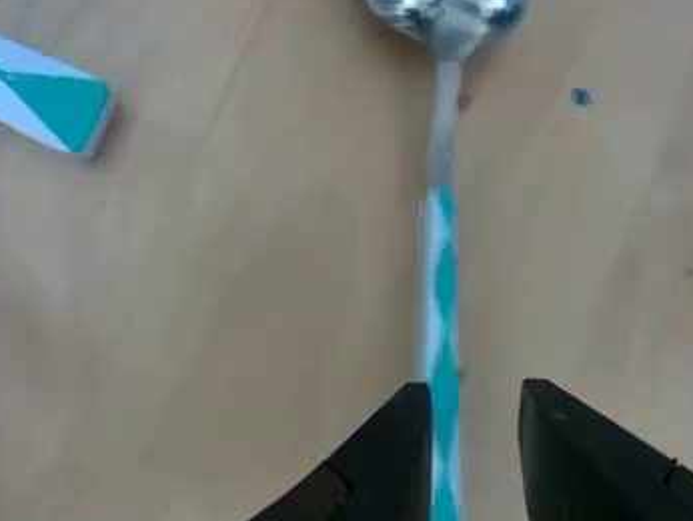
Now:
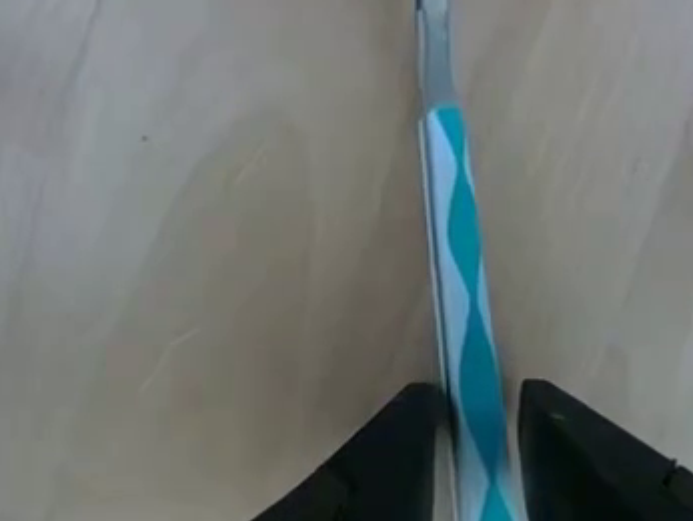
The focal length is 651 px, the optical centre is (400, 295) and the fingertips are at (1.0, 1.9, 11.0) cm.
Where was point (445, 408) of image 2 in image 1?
[427, 410]
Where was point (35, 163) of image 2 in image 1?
[163, 208]
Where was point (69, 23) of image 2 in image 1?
[199, 113]
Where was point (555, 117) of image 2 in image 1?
[534, 212]
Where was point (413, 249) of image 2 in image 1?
[411, 291]
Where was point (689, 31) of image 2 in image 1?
[636, 161]
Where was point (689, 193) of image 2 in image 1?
[629, 278]
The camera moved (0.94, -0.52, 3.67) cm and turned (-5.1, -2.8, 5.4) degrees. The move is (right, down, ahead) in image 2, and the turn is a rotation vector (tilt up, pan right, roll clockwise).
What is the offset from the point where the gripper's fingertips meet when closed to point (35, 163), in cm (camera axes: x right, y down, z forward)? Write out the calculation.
Match in image 1: (163, 208)
Lens distortion: small
Corrected for the turn = (163, 208) rotated by (5.1, 2.8, -5.4) degrees = (186, 172)
Parallax in x = 186 − 35 = 151 px
Pixels from centre = 186 − 400 = -214 px
Depth = (focal length × move right − pixels from centre × move ahead) ÷ parallax = (651 × 0.94 − (-214) × 3.67) ÷ 151 = (611.94 − (-785.38)) ÷ 151 = 1397.32 ÷ 151 = 9.3 cm
Right of the camera = (x − centre x) × depth ÷ focal length = (35 − 400) × 9.3 ÷ 651 = -5.2 cm
Down from the camera = (y − centre y) × depth ÷ focal length = (163 − 295) × 9.3 ÷ 651 = -1.9 cm
Offset = (right, down, depth) − fingertips = (-5.2, -1.9, 9.3) − (1.0, 1.9, 11.0) = (-6.2, -3.8, -1.7) cm
If I closed now, would that point be between the fingertips? no
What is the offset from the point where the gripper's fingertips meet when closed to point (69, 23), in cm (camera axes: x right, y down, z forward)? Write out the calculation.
Match in image 1: (199, 113)
Lens distortion: small
Corrected for the turn = (199, 113) rotated by (5.1, 2.8, -5.4) degrees = (209, 71)
Parallax in x = 209 − 69 = 140 px
Pixels from centre = 209 − 400 = -191 px
Depth = (focal length × move right − pixels from centre × move ahead) ÷ parallax = (651 × 0.94 − (-191) × 3.67) ÷ 140 = (611.94 − (-700.97)) ÷ 140 = 1312.91 ÷ 140 = 9.4 cm
Right of the camera = (x − centre x) × depth ÷ focal length = (69 − 400) × 9.4 ÷ 651 = -4.8 cm
Down from the camera = (y − centre y) × depth ÷ focal length = (23 − 295) × 9.4 ÷ 651 = -3.9 cm
Offset = (right, down, depth) − fingertips = (-4.8, -3.9, 9.4) − (1.0, 1.9, 11.0) = (-5.8, -5.8, -1.6) cm
If I closed now, would that point be between the fingertips? no
